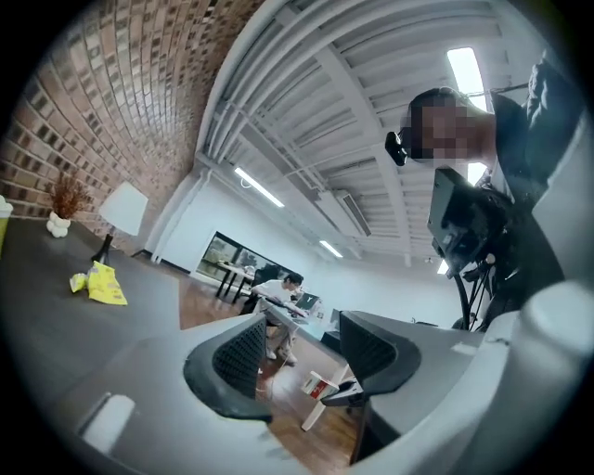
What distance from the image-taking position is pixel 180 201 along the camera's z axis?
260.1 centimetres

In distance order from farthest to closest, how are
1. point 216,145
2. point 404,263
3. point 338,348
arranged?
1. point 404,263
2. point 216,145
3. point 338,348

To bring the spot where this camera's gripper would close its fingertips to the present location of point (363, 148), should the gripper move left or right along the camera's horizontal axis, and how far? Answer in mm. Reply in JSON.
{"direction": "right", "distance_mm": 685}

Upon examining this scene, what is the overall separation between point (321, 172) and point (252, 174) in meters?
1.753

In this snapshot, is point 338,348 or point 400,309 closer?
point 338,348

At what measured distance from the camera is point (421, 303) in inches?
105.95

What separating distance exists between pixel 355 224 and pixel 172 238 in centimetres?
404.1

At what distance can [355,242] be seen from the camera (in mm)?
4114

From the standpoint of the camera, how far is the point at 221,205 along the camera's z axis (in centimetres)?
320.3

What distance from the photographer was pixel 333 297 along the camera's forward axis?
4.258 meters

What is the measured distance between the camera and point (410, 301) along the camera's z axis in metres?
2.906

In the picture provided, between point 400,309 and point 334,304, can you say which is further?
point 334,304

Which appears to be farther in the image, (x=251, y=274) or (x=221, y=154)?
(x=251, y=274)

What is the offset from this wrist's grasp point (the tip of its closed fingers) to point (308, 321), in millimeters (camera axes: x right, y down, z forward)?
(65, 741, 1109)

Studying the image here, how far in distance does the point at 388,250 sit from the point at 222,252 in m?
4.798

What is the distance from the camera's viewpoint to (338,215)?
277.7cm

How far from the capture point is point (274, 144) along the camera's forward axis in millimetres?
1981

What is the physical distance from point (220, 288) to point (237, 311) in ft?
2.161

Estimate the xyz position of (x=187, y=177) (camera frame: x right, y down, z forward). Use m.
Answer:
(-2.686, -1.444, 2.647)

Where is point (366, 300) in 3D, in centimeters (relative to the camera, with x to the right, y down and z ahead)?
(187.3, 178.7, 363.2)

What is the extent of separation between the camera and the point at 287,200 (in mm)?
3559

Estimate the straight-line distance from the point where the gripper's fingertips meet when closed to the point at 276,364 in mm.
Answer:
1939

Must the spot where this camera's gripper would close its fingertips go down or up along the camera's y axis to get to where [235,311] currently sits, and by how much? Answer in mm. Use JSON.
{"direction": "down", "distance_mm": 1372}

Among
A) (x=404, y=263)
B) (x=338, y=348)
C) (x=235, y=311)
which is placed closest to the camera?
(x=338, y=348)

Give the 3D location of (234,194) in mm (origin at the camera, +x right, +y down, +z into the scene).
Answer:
(-1743, -1151, 3378)

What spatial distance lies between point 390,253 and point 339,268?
1.720 metres

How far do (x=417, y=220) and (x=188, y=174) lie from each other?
5.096 meters
